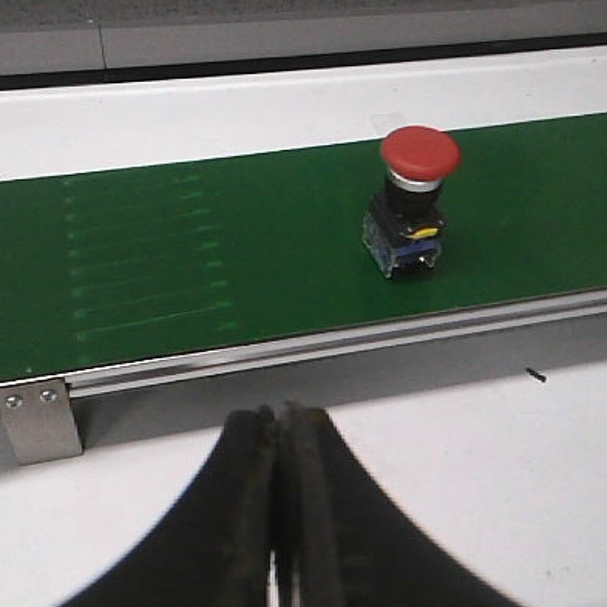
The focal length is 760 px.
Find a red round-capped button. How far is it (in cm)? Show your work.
Position in the image: (420, 153)
Edges: (382, 153), (459, 153)
Apparent size = 459 - 382 = 77 px
Real size ≈ 3.7 cm
Distance from the camera = focal length * real size / apparent size = 760 * 3.7 / 77 = 36.5 cm
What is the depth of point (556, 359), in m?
0.46
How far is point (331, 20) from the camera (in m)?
0.64
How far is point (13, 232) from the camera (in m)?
0.42
